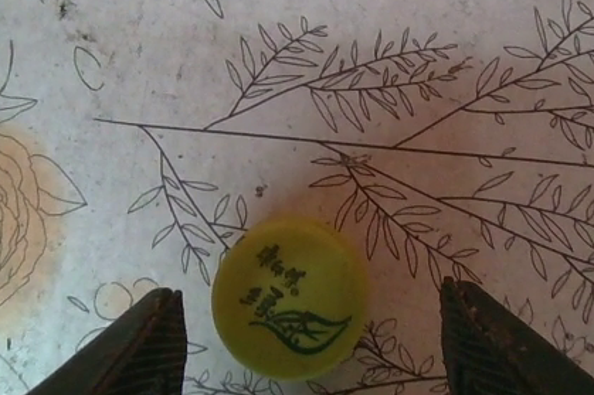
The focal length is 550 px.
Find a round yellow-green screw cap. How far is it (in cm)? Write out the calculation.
Location: (291, 285)
Opposite edges: (290, 218), (290, 380)
Apparent size = 380 - 218 = 162 px
True size ≈ 3.0 cm
Distance from the camera = focal length · true size / apparent size = 550 · 3.0 / 162 = 10.2 cm
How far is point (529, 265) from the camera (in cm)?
11.2
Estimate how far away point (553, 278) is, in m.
0.111
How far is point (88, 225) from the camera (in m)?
0.116
